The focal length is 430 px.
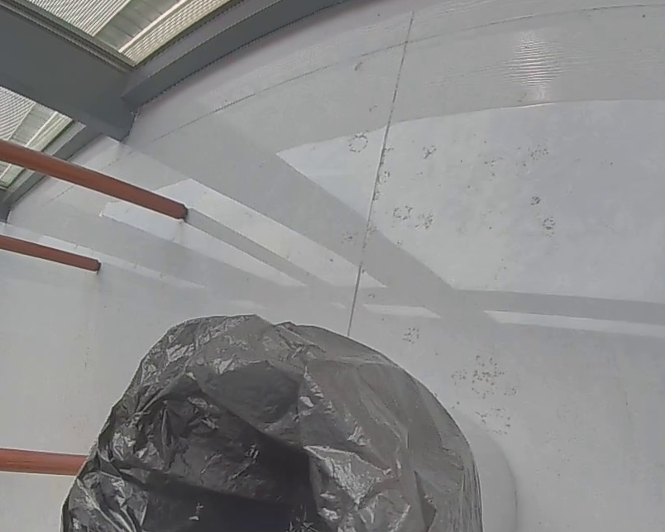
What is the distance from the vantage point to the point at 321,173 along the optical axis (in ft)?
1.852

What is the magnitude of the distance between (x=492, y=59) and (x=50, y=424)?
1165 millimetres

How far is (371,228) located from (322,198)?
9.4cm

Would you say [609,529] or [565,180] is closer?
[609,529]

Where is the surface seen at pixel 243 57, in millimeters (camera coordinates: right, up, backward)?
(-170, 395, -808)

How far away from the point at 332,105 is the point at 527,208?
0.325m

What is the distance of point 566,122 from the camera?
385 millimetres

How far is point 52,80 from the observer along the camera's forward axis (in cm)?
91.5

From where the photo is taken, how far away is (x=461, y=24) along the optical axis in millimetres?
513

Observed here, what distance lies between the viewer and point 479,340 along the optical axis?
0.365 meters

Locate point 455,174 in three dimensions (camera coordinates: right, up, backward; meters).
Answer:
(0.124, 0.098, -0.442)

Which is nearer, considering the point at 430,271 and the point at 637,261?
the point at 637,261

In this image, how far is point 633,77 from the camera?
0.358 m

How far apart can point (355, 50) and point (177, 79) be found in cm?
49.3

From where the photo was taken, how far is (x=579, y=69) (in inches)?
15.59

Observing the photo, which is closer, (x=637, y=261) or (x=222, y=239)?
(x=637, y=261)

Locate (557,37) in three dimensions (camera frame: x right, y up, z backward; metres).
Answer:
(0.233, 0.264, -0.424)

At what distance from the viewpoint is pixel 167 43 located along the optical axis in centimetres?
94.1

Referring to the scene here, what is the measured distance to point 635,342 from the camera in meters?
0.284

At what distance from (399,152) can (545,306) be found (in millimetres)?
250

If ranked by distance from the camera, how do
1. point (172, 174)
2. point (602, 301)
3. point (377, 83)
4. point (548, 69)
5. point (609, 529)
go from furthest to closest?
point (172, 174) > point (377, 83) > point (548, 69) > point (602, 301) > point (609, 529)

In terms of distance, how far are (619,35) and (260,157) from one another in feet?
1.604

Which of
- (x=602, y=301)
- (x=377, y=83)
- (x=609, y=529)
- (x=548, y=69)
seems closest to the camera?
(x=609, y=529)
